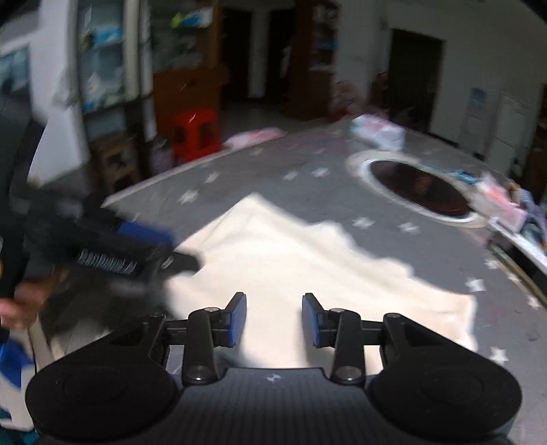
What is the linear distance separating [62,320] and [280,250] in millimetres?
209

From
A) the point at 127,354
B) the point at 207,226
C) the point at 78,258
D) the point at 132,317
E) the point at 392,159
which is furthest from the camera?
the point at 392,159

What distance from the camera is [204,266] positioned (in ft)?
0.686

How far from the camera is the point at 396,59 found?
10.701 feet

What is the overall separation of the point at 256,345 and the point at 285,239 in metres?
0.114

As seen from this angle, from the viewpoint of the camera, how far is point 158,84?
1.523 metres

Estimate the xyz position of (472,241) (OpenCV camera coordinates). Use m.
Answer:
(0.286, 0.006, 0.283)

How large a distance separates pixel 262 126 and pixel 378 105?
6.925ft

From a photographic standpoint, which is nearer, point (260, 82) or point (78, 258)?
point (78, 258)

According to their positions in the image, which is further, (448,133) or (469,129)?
(448,133)

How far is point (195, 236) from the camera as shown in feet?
0.779

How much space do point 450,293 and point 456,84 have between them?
190.34 inches

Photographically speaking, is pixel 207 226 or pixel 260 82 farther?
pixel 260 82

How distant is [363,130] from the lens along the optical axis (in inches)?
22.91

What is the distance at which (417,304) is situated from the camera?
19.1 cm

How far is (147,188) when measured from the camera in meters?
0.315

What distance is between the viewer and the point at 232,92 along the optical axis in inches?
165.77

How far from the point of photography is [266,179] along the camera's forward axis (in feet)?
1.147

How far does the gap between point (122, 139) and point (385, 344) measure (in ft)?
5.337

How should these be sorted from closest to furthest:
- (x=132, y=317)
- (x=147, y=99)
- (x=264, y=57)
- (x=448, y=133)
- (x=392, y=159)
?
(x=132, y=317)
(x=392, y=159)
(x=147, y=99)
(x=448, y=133)
(x=264, y=57)

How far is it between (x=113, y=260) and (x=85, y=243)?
0.019m

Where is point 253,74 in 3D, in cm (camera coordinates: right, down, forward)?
(-38.4, -311.6, 414.3)

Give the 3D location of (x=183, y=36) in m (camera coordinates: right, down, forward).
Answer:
(-0.773, -1.724, 1.568)
